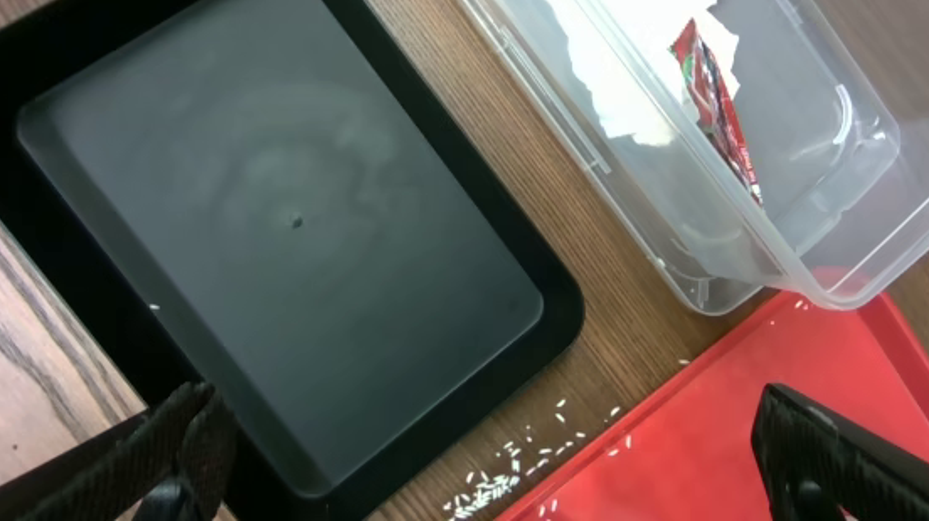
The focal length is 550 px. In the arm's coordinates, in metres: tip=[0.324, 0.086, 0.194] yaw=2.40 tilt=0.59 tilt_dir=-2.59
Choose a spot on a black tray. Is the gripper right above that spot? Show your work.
Black tray: pixel (300, 257)
Spot straight below the gripper: (423, 322)
Offset right in the picture ≈ -0.065 m
Offset up in the picture ≈ 0.034 m
Picture right, in the arm's axes = (cos(yaw), sin(yaw)) = (cos(2.40), sin(2.40)) = (-0.737, 0.675)
Picture up, in the arm's axes = (-sin(yaw), cos(yaw)) = (-0.675, -0.737)
Move = offset right × picture right + offset up × picture up = -0.065 × (-0.737, 0.675) + 0.034 × (-0.675, -0.737) = (0.025, -0.069) m
New position = tip + move = (0.324, 0.086) + (0.025, -0.069) = (0.349, 0.017) m
Distance to move = √(0.025² + (-0.069)²) = 0.073 m
Lined up (within 0.02 m)? 0.073 ≥ 0.02, so no
